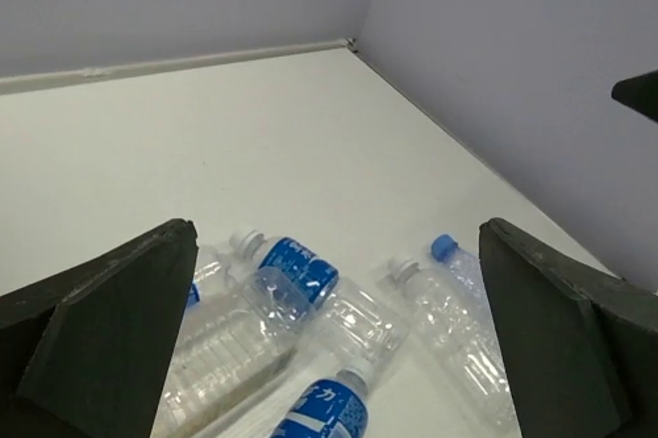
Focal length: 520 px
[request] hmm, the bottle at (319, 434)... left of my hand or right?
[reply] From what I can see, left.
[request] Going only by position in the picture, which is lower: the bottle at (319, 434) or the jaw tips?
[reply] In the picture, the bottle at (319, 434) appears lower than the jaw tips.
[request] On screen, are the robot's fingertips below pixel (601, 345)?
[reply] No.
